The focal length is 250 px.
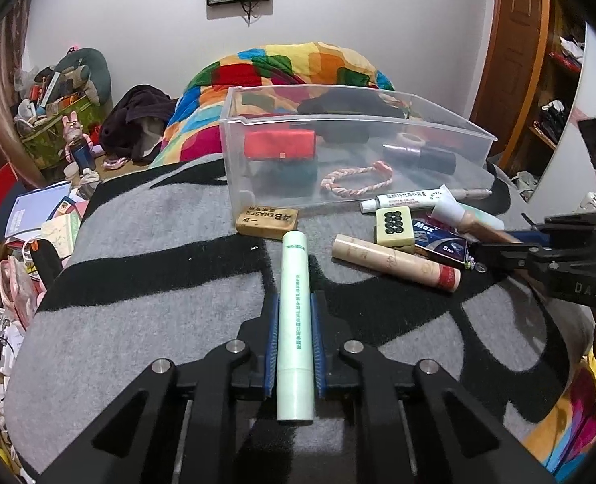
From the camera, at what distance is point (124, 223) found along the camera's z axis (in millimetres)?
167

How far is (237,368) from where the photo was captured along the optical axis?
7.1cm

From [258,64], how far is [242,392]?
87.4 centimetres

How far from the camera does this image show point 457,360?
101 millimetres

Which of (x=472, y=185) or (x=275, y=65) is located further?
(x=275, y=65)

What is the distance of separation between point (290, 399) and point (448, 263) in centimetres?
13.4

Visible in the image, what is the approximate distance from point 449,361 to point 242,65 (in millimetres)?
871

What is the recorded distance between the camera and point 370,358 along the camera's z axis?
7.1cm

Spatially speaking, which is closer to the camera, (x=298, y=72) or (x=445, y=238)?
(x=445, y=238)

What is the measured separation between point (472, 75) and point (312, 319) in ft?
8.747

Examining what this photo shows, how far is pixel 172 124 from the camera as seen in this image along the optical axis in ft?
2.000

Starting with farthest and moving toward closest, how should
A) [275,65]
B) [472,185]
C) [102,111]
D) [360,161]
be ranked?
[102,111]
[275,65]
[472,185]
[360,161]

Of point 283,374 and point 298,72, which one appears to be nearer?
point 283,374

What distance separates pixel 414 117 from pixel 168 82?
167.4cm

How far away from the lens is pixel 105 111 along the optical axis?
111.9 centimetres

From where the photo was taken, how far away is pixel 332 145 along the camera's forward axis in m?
0.157

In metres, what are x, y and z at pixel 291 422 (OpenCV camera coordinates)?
(-0.002, 0.069, 0.076)

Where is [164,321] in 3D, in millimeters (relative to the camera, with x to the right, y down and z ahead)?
(-73, 44, 116)

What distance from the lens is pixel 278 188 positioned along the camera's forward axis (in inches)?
6.84

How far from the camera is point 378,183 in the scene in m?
0.190

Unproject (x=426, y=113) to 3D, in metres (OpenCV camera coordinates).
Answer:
(0.174, -0.172, 0.266)

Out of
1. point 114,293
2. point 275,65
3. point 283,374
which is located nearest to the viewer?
point 283,374
